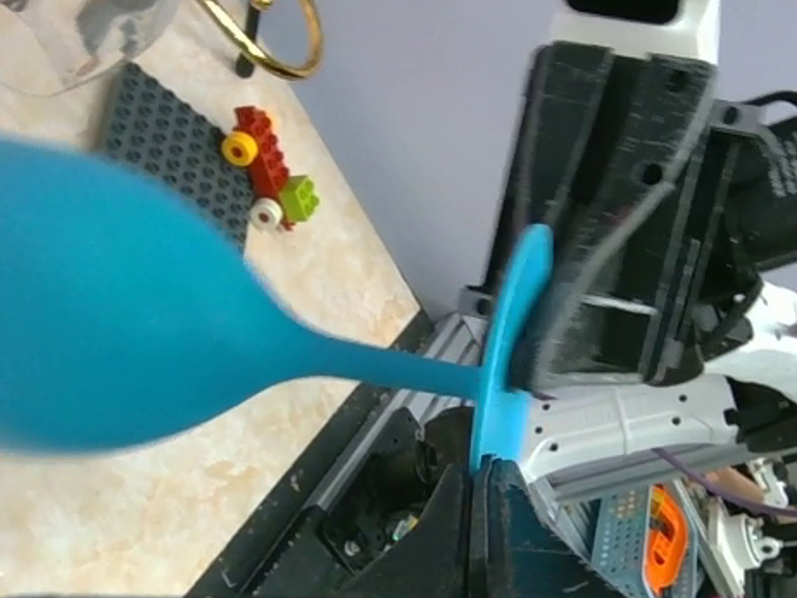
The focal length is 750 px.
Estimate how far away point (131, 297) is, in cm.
16.0
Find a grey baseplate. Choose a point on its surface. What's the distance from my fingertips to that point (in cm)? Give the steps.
Where the fingertips would meet: pixel (483, 476), depth ~ 14.9 cm
Grey baseplate: pixel (157, 137), depth ~ 59.2 cm
Ahead = object depth - fingertip depth = 59.2 - 14.9 = 44.3 cm
Right of the fingertips ~ -26.0 cm
Down from the fingertips ~ -21.3 cm
Straight-line distance = sqrt(ahead**2 + right**2 + down**2) = sqrt(44.3**2 + (-26.0)**2 + (-21.3)**2) = 55.6 cm
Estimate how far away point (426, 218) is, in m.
0.909
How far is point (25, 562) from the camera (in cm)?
42.9
